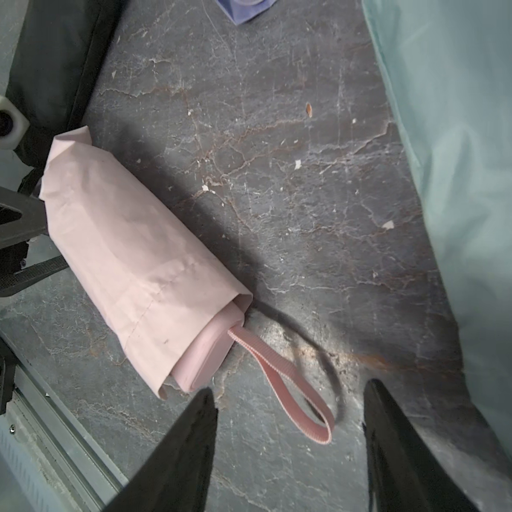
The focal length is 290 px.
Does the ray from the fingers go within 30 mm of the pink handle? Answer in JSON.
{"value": true}
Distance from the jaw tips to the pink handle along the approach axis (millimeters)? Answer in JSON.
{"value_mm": 31}
